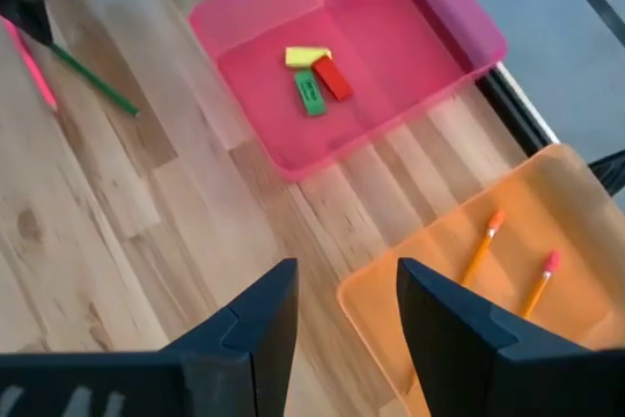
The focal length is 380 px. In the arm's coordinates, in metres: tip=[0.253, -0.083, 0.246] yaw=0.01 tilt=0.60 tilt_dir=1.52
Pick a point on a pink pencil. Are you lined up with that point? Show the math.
Pink pencil: at (36, 73)
Going straight down, the gripper lands at: (318, 294)
Offset right in the image ≈ -0.292 m
Offset up in the image ≈ 0.221 m
Image right, in the arm's axes = (cos(yaw), sin(yaw)) = (cos(0.01), sin(0.01)) = (1.000, 0.010)
Image up, in the arm's axes = (-sin(yaw), cos(yaw)) = (-0.010, 1.000)
Move = offset right · image right + offset up · image up = -0.292 · (1.000, 0.010) + 0.221 · (-0.010, 1.000) = (-0.294, 0.218) m
Target = tip + move = (0.253, -0.083) + (-0.294, 0.218) = (-0.041, 0.135) m
Length of the move = √((-0.294)² + 0.218²) = 0.366 m
Lined up (within 0.02 m)? 0.366 ≥ 0.02, so no
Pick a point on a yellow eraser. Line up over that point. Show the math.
Yellow eraser: at (301, 56)
Going straight down, the gripper lands at: (318, 294)
Offset right in the image ≈ -0.019 m
Offset up in the image ≈ 0.248 m
Image right, in the arm's axes = (cos(yaw), sin(yaw)) = (cos(0.01), sin(0.01)) = (1.000, 0.010)
Image up, in the arm's axes = (-sin(yaw), cos(yaw)) = (-0.010, 1.000)
Move = offset right · image right + offset up · image up = -0.019 · (1.000, 0.010) + 0.248 · (-0.010, 1.000) = (-0.021, 0.248) m
Target = tip + move = (0.253, -0.083) + (-0.021, 0.248) = (0.232, 0.165) m
Length of the move = √((-0.021)² + 0.248²) = 0.249 m
Lined up before moving (within 0.02 m)? 0.249 ≥ 0.02, so no
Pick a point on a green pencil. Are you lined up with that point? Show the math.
Green pencil: at (76, 67)
Going straight down, the gripper lands at: (318, 294)
Offset right in the image ≈ -0.253 m
Offset up in the image ≈ 0.231 m
Image right, in the arm's axes = (cos(yaw), sin(yaw)) = (cos(0.01), sin(0.01)) = (1.000, 0.010)
Image up, in the arm's axes = (-sin(yaw), cos(yaw)) = (-0.010, 1.000)
Move = offset right · image right + offset up · image up = -0.253 · (1.000, 0.010) + 0.231 · (-0.010, 1.000) = (-0.255, 0.228) m
Target = tip + move = (0.253, -0.083) + (-0.255, 0.228) = (-0.002, 0.145) m
Length of the move = √((-0.255)² + 0.228²) = 0.342 m
Lined up (within 0.02 m)? 0.342 ≥ 0.02, so no
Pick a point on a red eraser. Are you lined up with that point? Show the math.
Red eraser: at (324, 67)
Going straight down, the gripper lands at: (318, 294)
Offset right in the image ≈ 0.006 m
Offset up in the image ≈ 0.234 m
Image right, in the arm's axes = (cos(yaw), sin(yaw)) = (cos(0.01), sin(0.01)) = (1.000, 0.010)
Image up, in the arm's axes = (-sin(yaw), cos(yaw)) = (-0.010, 1.000)
Move = offset right · image right + offset up · image up = 0.006 · (1.000, 0.010) + 0.234 · (-0.010, 1.000) = (0.004, 0.234) m
Target = tip + move = (0.253, -0.083) + (0.004, 0.234) = (0.257, 0.151) m
Length of the move = √(0.004² + 0.234²) = 0.234 m
Lined up (within 0.02 m)? 0.234 ≥ 0.02, so no
